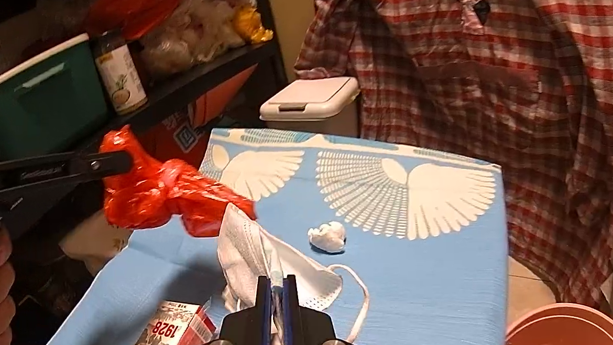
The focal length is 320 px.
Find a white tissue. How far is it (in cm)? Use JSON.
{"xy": [329, 237], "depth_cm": 35.3}
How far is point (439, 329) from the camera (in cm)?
24.2
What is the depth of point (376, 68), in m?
0.73
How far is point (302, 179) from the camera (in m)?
0.48
